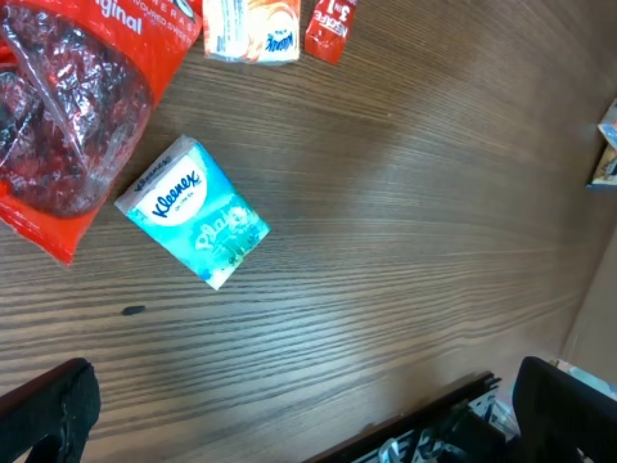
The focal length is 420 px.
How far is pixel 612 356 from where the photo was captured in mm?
876

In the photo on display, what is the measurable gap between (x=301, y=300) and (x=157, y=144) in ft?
0.56

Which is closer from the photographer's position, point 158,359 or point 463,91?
point 158,359

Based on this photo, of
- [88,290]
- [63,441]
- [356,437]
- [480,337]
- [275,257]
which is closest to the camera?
[63,441]

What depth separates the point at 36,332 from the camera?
0.22 m

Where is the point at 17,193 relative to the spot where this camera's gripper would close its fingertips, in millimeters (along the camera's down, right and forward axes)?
(-49, -110, 63)

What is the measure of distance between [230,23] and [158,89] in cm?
4.7

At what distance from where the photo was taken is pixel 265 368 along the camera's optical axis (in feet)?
1.11

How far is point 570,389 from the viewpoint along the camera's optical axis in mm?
76

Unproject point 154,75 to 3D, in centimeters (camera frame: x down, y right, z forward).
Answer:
(-6.5, -6.4, 17.3)

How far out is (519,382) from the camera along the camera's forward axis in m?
0.09

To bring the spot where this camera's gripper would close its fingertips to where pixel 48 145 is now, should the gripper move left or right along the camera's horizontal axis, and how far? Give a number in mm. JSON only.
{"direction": "left", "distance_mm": 96}

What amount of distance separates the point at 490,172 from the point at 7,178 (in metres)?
0.44

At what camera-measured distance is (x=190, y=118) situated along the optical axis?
230 millimetres

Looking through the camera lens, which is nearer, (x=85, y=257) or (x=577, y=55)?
(x=85, y=257)

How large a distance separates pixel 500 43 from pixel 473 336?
385mm

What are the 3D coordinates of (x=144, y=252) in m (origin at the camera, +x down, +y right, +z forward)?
(0.012, -0.094, 0.239)

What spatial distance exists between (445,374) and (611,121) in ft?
1.47

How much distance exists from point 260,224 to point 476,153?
0.28 m

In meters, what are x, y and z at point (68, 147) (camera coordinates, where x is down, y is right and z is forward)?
(-0.032, -0.091, 0.157)

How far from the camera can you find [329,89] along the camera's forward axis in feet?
0.93

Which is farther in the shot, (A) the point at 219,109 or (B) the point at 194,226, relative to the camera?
(A) the point at 219,109

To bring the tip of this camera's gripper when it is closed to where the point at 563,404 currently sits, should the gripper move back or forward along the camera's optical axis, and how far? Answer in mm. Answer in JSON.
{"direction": "back", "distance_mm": 18}

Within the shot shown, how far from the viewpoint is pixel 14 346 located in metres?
0.21

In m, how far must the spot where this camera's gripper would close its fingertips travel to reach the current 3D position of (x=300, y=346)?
0.27

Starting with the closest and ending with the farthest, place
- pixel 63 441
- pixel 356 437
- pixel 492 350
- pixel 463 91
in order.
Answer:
pixel 63 441 < pixel 463 91 < pixel 356 437 < pixel 492 350

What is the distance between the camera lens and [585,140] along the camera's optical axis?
0.61 m
